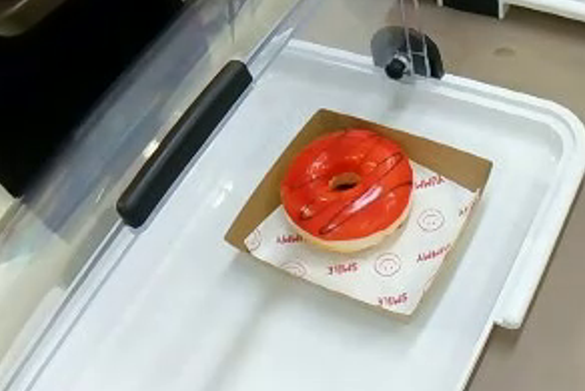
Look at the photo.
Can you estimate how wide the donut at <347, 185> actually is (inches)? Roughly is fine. 3 inches
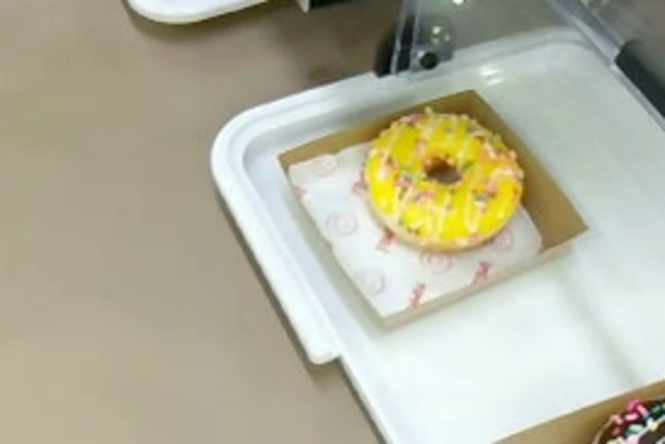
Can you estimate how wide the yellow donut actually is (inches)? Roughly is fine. 4 inches
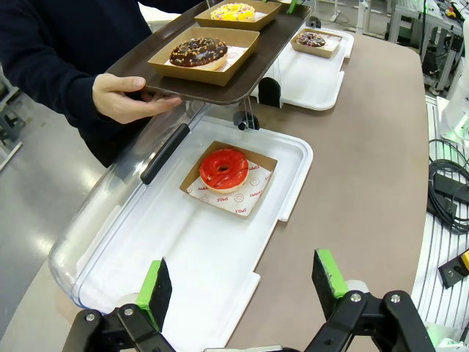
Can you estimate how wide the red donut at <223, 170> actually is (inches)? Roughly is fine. 4 inches
